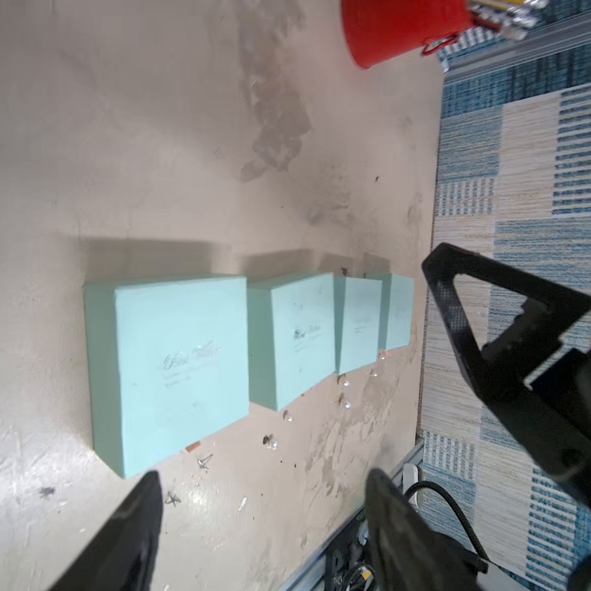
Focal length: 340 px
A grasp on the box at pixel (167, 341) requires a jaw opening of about 0.09 meters.
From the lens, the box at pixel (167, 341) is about 0.18 meters away.
